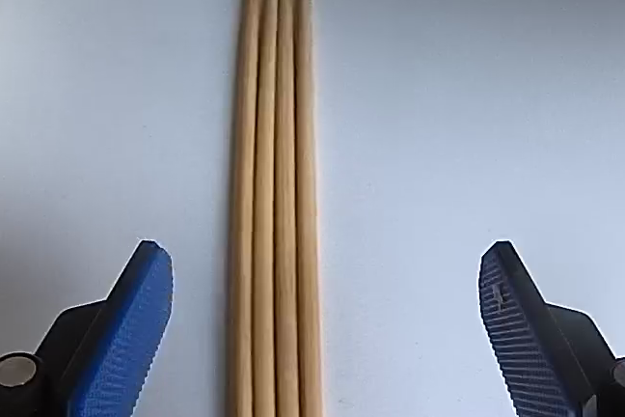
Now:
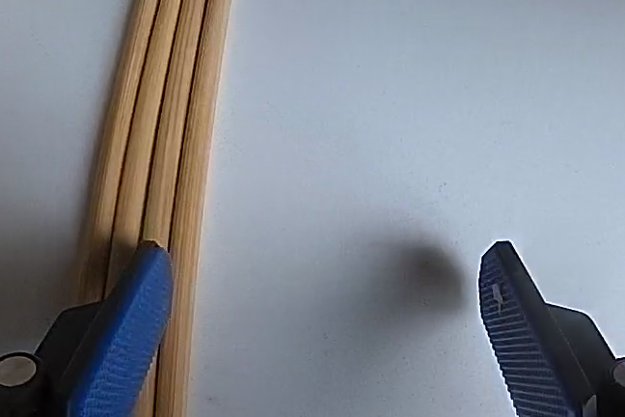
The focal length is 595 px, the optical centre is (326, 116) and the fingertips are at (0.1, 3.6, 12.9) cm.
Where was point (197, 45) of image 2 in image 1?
[294, 141]
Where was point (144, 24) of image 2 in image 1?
[248, 127]
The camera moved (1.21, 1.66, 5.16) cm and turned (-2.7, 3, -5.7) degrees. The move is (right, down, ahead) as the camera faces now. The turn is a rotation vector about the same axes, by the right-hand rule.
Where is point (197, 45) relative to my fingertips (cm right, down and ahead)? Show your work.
Match in image 1: (294, 141)
Lens distortion: small
Corrected for the turn = (294, 141) rotated by (2.7, -3, 5.7) degrees = (262, 108)
Disparity in x = 262 - 197 = 65 px
Pixels from centre = 262 - 326 = -64 px
Depth = (focal length · move right - pixels from centre · move ahead) / disparity = (595 · 1.21 - (-64) · 5.16) / 65 = (719.95 - (-330.24)) / 65 = 1050.19 / 65 = 16.2 cm
Right of the camera = (x - centre x) · depth / focal length = (197 - 326) · 16.2 / 595 = -3.5 cm
Down from the camera = (y - centre y) · depth / focal length = (45 - 116) · 16.2 / 595 = -1.9 cm
From the fingertips = (right, down, depth) - fingertips = (-3.5, -1.9, 16.2) - (0.1, 3.6, 12.9) = (-3.6, -5.5, 3.3) cm
Would closing now pinch that exact spot? no
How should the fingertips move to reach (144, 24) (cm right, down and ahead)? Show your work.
Match in image 1: (248, 127)
Lens distortion: too large to triangulate
Estimated depth ≈ 16.0 cm
Right of the camera ≈ -5.1 cm
Down from the camera ≈ -2.6 cm
From the fingertips = (right, down, depth) - fingertips = (-5.1, -2.6, 16.0) - (0.1, 3.6, 12.9) = (-5.2, -6.2, 3.1) cm
Would closing now pinch that exact spot? no
